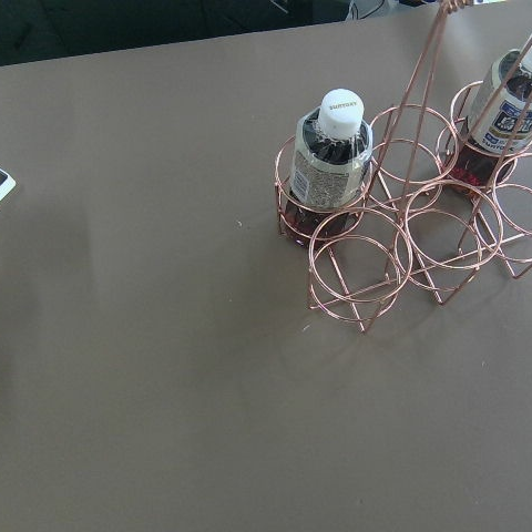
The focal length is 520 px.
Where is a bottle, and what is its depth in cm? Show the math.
Pixel: (333, 137)
Endpoints: (292, 162), (365, 173)
Apparent size = sqrt((365 - 292)**2 + (173 - 162)**2) = 74 px
Real size ~ 5.7 cm
Depth = focal length * real size / apparent size = 520 * 5.7 / 74 = 40.1 cm
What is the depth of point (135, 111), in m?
0.599
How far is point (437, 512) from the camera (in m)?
0.465
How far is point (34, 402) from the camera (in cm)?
47.5
